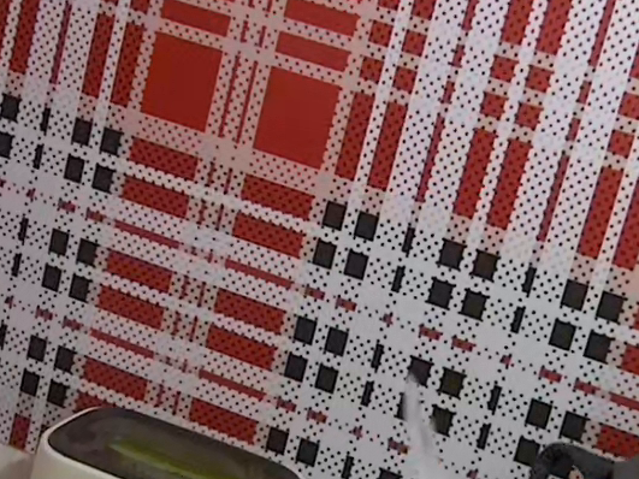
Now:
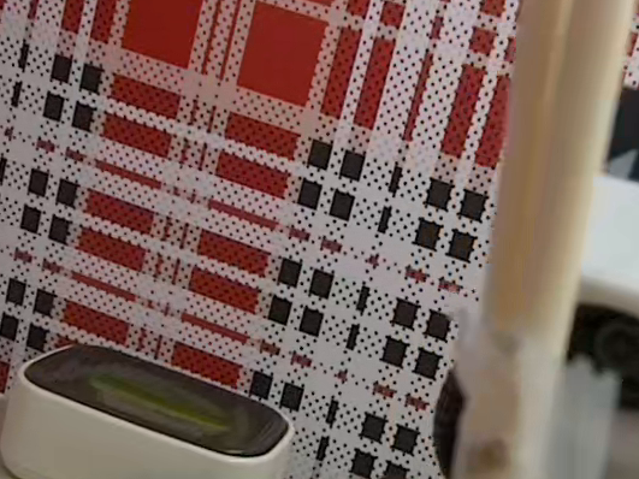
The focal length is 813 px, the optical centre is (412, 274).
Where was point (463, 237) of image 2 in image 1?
[476, 296]
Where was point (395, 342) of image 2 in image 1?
[409, 399]
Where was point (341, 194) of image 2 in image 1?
[355, 254]
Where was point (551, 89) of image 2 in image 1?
moved
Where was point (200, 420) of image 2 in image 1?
out of view
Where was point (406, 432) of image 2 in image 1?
out of view
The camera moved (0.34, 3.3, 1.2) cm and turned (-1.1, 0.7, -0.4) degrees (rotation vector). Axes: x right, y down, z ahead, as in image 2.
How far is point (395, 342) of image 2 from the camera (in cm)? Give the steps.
In image 1: (409, 399)
Lens distortion: small, but non-square pixels can throw off triangulation
Depth by eye ≈ 70.5 cm
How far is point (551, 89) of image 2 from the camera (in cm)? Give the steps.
In image 1: it moved, so can't triangulate
Depth by eye ≈ 7.3 cm
